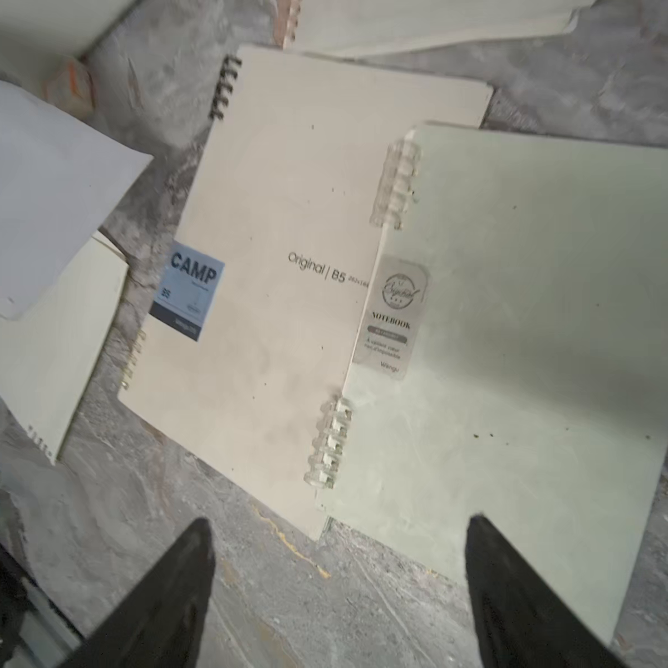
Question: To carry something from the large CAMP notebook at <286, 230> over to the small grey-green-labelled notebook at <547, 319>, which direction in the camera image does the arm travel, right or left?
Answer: Right

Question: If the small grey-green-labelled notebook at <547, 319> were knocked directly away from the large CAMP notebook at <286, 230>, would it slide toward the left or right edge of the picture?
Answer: Right

